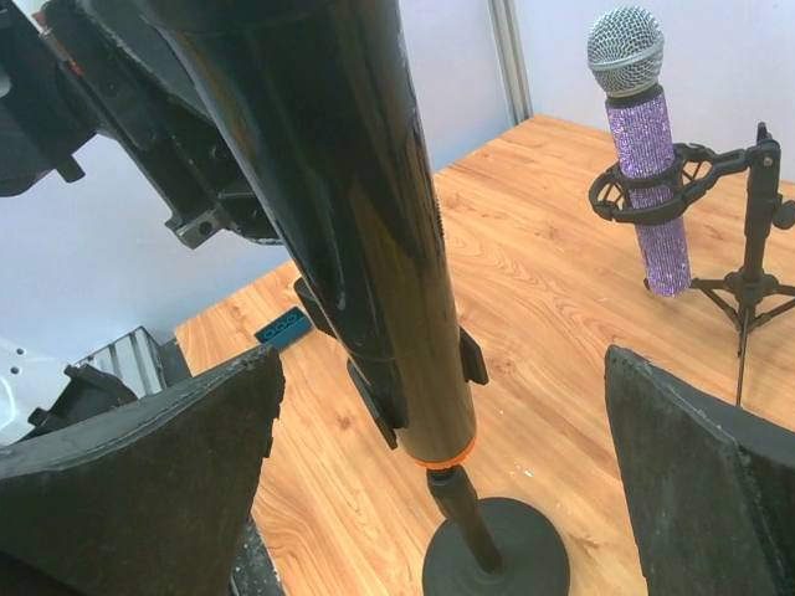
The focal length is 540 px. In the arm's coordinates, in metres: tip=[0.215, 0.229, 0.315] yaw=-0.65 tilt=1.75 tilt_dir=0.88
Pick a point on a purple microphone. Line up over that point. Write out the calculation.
Purple microphone: at (624, 36)
Spot straight below the gripper: (437, 359)
Gap right in the picture: about 0.112 m
Gap up in the picture: about 0.270 m
Picture right, in the arm's axes = (cos(yaw), sin(yaw)) = (cos(-0.65), sin(-0.65)) = (0.796, -0.605)
Picture up, in the arm's axes = (-sin(yaw), cos(yaw)) = (0.605, 0.796)
Move = gap right * picture right + gap up * picture up = 0.112 * (0.796, -0.605) + 0.270 * (0.605, 0.796) = (0.253, 0.147) m
Target = tip + move = (0.215, 0.229) + (0.253, 0.147) = (0.468, 0.376) m
Length of the move = sqrt(0.253^2 + 0.147^2) = 0.293 m
Lined up before the move (within 0.02 m)? 0.293 >= 0.02, so no
